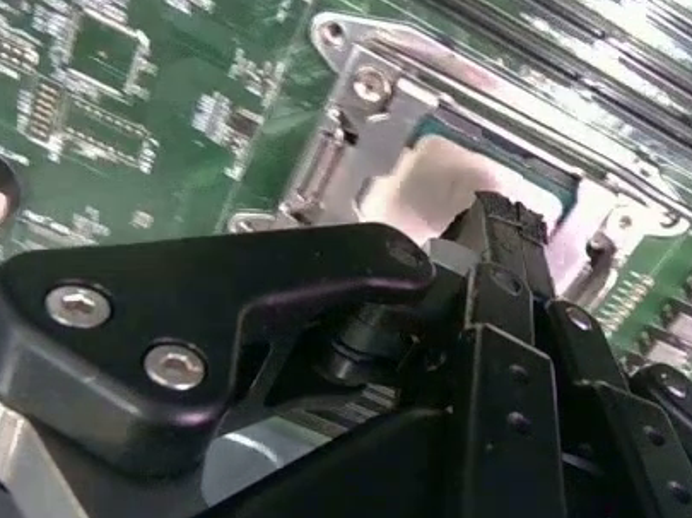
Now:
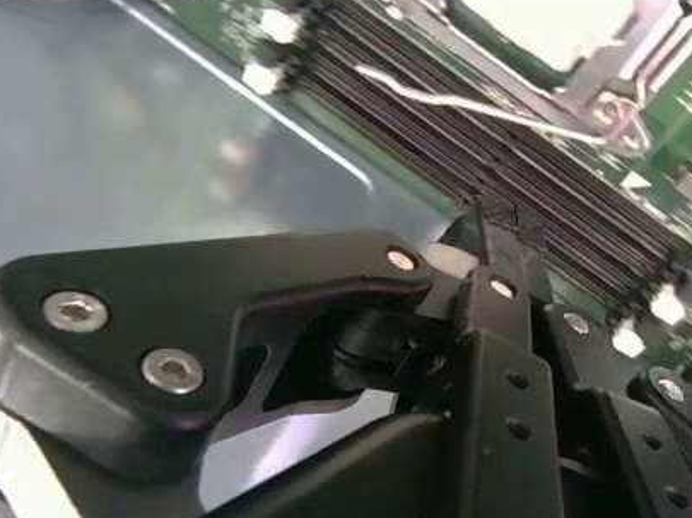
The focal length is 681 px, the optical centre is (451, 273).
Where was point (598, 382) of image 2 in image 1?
on the gripper
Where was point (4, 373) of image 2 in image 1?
on the gripper
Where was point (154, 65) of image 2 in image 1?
out of view
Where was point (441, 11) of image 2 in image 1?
hidden
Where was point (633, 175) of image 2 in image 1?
hidden
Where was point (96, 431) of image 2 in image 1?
on the gripper
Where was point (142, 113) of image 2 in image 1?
out of view
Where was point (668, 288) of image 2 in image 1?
hidden
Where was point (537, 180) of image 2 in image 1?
hidden
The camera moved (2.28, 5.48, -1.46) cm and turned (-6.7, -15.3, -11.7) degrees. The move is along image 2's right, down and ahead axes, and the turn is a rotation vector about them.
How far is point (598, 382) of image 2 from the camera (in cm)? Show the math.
Match in image 1: it moves with the camera, so can't triangulate
Depth ≈ 10.7 cm
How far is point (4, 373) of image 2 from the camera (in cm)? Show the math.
Match in image 1: it moves with the camera, so can't triangulate
Depth ≈ 6.5 cm
